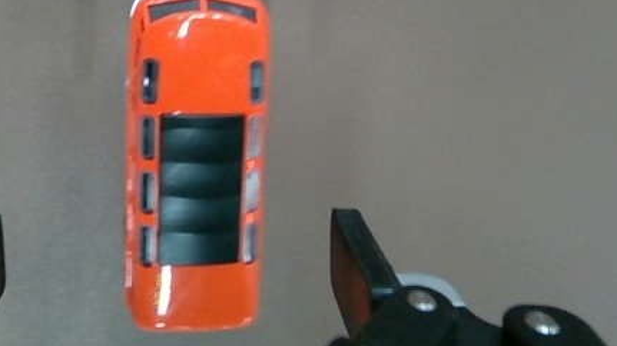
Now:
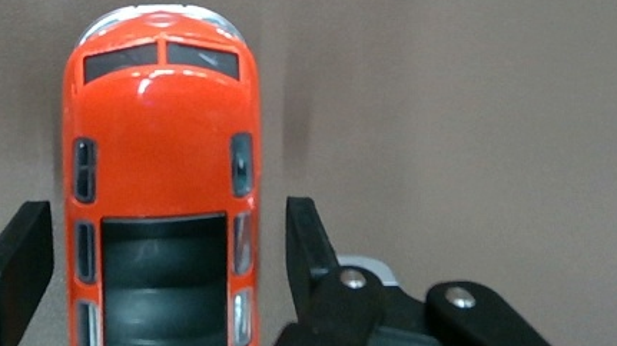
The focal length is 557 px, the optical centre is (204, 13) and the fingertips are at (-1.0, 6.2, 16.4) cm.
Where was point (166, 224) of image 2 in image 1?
[204, 119]
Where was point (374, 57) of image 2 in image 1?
[354, 21]
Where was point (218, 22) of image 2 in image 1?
out of view
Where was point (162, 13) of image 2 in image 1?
out of view
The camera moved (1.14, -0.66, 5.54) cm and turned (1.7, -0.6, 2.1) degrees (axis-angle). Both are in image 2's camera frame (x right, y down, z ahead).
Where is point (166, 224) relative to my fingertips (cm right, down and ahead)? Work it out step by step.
In image 1: (204, 119)
Lens distortion: small
Corrected for the turn = (204, 119) rotated by (-1.7, 0.6, -2.1) degrees = (214, 136)
Shift in y = 136 - 224 = -88 px
Pixels from centre = 136 - 13 = 123 px
Depth = (focal length × move down - pixels from centre × move ahead) / shift = (557 × (-0.66) - 123 × 5.54) / (-88) = (-367.62 - 681.42) / (-88) = -1049.04 / (-88) = 11.9 cm
Right of the camera = (x - centre x) × depth / focal length = (166 - 204) × 11.9 / 557 = -0.8 cm
Down from the camera = (y - centre y) × depth / focal length = (224 - 13) × 11.9 / 557 = 4.5 cm
From the fingertips = (right, down, depth) - fingertips = (-0.8, 4.5, 11.9) - (-1.0, 6.2, 16.4) = (0.2, -1.7, -4.5) cm
Would closing now pinch that exact spot? no
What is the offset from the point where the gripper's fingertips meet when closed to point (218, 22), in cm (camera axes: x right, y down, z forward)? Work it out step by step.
In image 1: out of view, so can't triangulate
Estimated depth ≈ 15.1 cm
Right of the camera = (x - centre x) × depth / focal length = (218 - 204) × 15.1 / 557 = 0.4 cm
Down from the camera = (y - centre y) × depth / focal length = (22 - 13) × 15.1 / 557 = 0.2 cm
From the fingertips = (right, down, depth) - fingertips = (0.4, 0.2, 15.1) - (-1.0, 6.2, 16.4) = (1.4, -6.0, -1.3) cm
Would closing now pinch that exact spot? no
